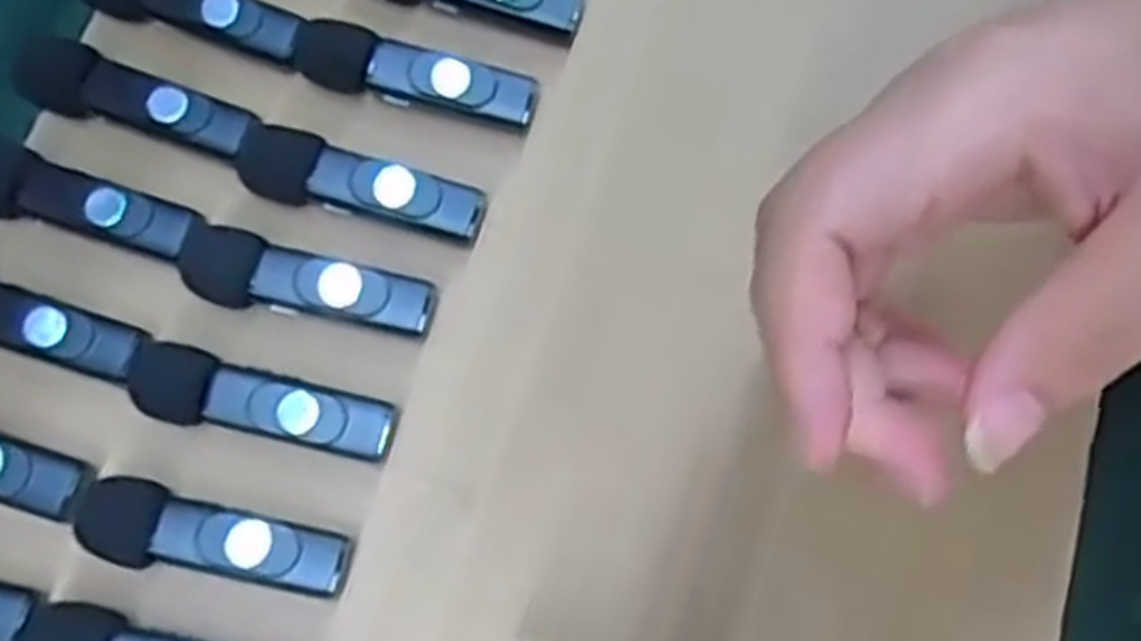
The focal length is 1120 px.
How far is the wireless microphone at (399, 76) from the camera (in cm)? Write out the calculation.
Opposite edges: (296, 43), (534, 112)
Actual span across the view ≈ 6.7 cm
Apparent span = √((534 - 296)² + (112 - 43)²) = 248 px
Distance from the camera = focal length × actual span / apparent span = 1120 × 6.7 / 248 = 30.3 cm
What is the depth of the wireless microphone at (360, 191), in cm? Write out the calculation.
Opposite edges: (236, 156), (484, 212)
Actual span across the view ≈ 6.7 cm
Apparent span = √((484 - 236)² + (212 - 156)²) = 254 px
Distance from the camera = focal length × actual span / apparent span = 1120 × 6.7 / 254 = 29.5 cm
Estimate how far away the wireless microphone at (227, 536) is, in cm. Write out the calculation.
Opposite edges: (73, 507), (345, 575)
Actual span across the view ≈ 6.7 cm
Apparent span = √((345 - 73)² + (575 - 507)²) = 280 px
Distance from the camera = focal length × actual span / apparent span = 1120 × 6.7 / 280 = 26.8 cm
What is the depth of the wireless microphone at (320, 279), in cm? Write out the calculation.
Opposite edges: (180, 254), (431, 322)
Actual span across the view ≈ 6.7 cm
Apparent span = √((431 - 180)² + (322 - 254)²) = 260 px
Distance from the camera = focal length × actual span / apparent span = 1120 × 6.7 / 260 = 28.9 cm
